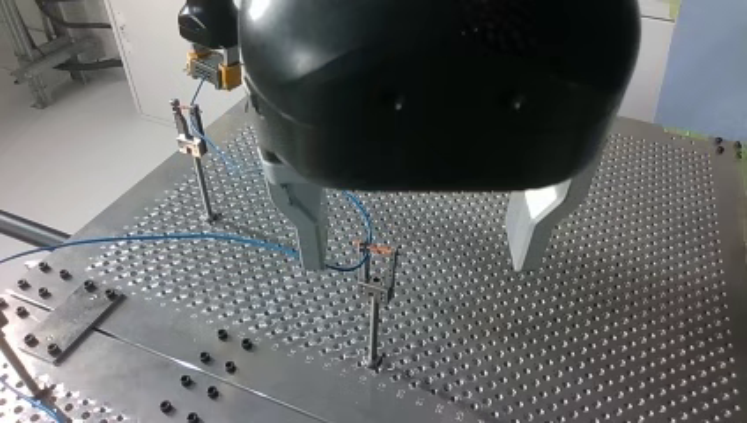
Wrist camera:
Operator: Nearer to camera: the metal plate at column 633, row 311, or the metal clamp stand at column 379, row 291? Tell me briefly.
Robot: The metal clamp stand is in front.
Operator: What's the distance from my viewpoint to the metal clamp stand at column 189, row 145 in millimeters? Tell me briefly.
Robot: Somewhere near 622 mm.
